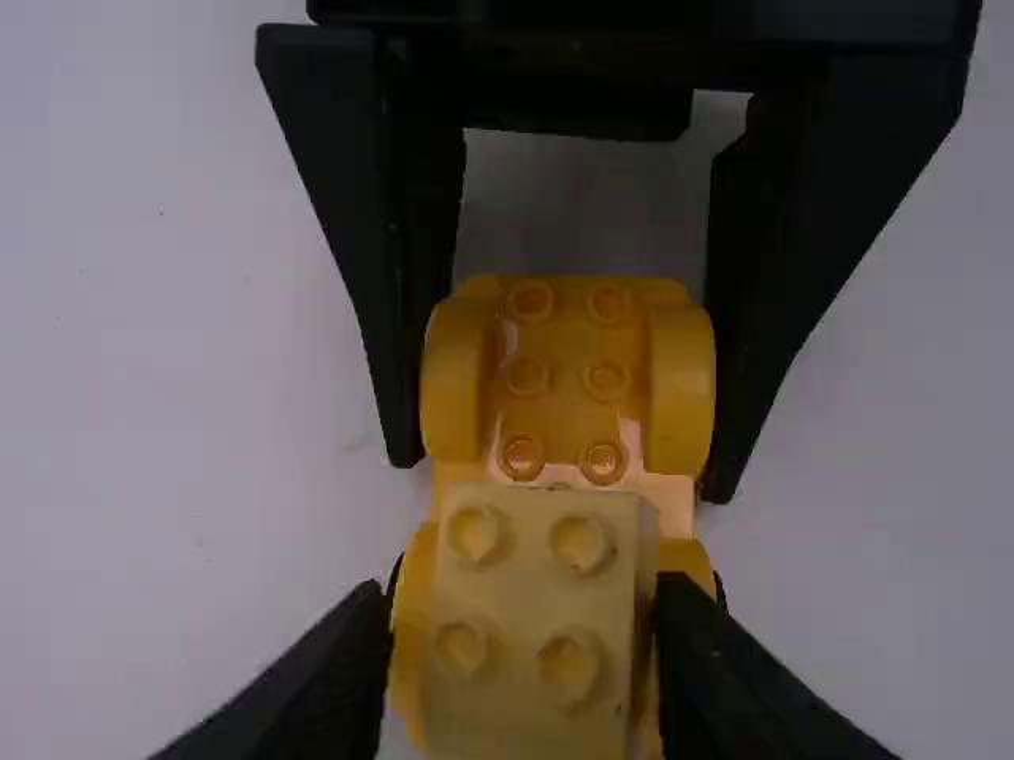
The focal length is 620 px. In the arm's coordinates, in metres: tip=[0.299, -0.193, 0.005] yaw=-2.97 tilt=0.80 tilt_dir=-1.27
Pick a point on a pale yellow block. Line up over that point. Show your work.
Pale yellow block: pixel (529, 626)
Spot straight below the gripper: (523, 610)
Gap right in the picture ~ 0.003 m
Gap up in the picture ~ -0.001 m
Picture right, in the arm's axes = (cos(yaw), sin(yaw)) = (cos(-2.97), sin(-2.97)) = (-0.985, -0.171)
Picture up, in the arm's axes = (-sin(yaw), cos(yaw)) = (0.171, -0.985)
Move = gap right * picture right + gap up * picture up = 0.003 * (-0.985, -0.171) + (-0.001) * (0.171, -0.985) = (-0.003, 0.000) m
New position = tip + move = (0.299, -0.193) + (-0.003, 0.000) = (0.296, -0.193) m
Length of the move = sqrt((-0.003)**2 + 0.000**2) = 0.003 m
Already lined up (within 0.02 m)? 0.003 < 0.02, so yes
